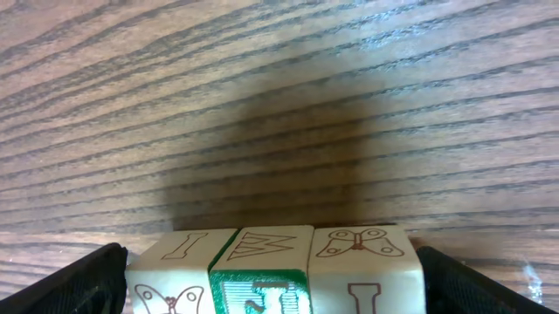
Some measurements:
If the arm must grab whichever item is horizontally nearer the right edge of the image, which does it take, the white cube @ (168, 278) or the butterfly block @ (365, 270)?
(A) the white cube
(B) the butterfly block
B
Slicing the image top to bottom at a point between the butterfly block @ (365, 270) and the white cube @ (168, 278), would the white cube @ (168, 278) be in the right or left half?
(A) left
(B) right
A
